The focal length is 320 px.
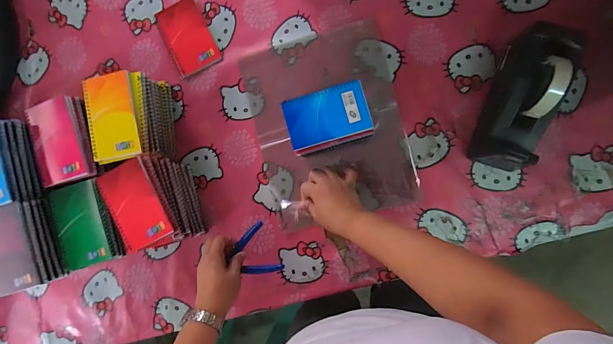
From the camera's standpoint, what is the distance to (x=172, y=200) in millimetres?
520

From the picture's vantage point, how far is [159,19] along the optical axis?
592 millimetres

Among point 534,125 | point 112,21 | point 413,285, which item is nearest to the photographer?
point 413,285

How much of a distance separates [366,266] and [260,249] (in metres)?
0.192

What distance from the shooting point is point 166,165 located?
532 millimetres

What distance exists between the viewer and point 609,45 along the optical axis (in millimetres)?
506

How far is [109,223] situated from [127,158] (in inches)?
4.32

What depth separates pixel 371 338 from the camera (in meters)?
0.255

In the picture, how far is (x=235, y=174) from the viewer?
1.922ft

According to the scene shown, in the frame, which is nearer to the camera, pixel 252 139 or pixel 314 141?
pixel 314 141

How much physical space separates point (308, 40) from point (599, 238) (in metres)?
1.533

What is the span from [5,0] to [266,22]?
1.719 ft

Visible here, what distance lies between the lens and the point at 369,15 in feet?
1.818

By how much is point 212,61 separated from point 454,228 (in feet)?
1.710

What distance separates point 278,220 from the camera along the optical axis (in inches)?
22.74

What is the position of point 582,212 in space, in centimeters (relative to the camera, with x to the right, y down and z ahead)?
(44.8, 6.6, 51.6)

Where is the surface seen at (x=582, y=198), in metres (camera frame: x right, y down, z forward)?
(0.447, 0.044, 0.515)

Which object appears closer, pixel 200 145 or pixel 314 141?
pixel 314 141

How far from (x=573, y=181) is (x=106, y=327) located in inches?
34.59

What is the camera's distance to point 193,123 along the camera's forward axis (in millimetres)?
592

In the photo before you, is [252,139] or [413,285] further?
[252,139]

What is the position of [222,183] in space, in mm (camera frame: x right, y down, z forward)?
(-156, 21, 588)

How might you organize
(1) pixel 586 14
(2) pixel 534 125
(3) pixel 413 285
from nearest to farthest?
(3) pixel 413 285 → (2) pixel 534 125 → (1) pixel 586 14
